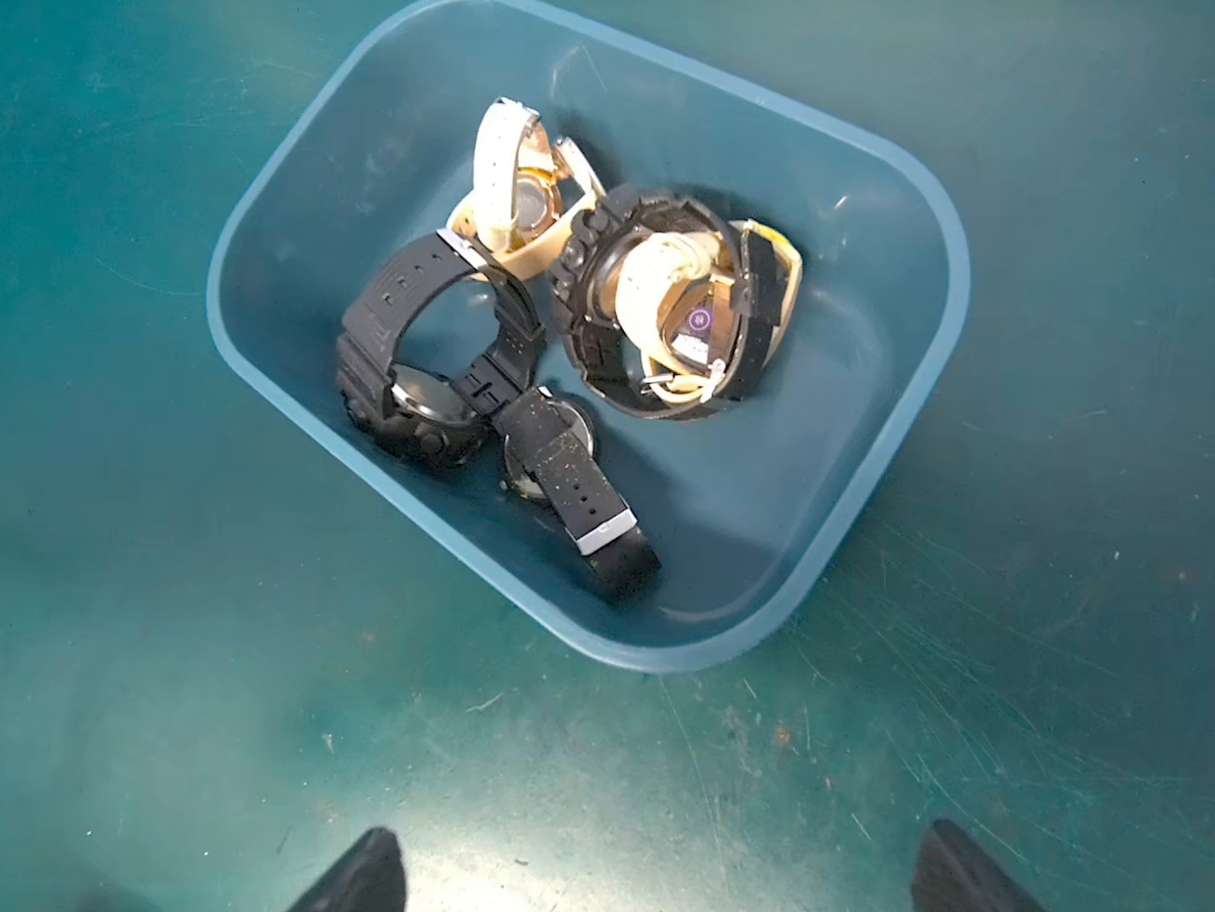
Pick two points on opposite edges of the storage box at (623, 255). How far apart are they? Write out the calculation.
Physical size ≈ 17.2 cm
Edge pixels: (428, 535), (746, 80)
Size in pixels = √((746 − 428)² + (535 − 80)²) = 555 px
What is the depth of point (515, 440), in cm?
24.8
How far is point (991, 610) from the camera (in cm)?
21.1
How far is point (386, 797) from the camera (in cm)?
23.8
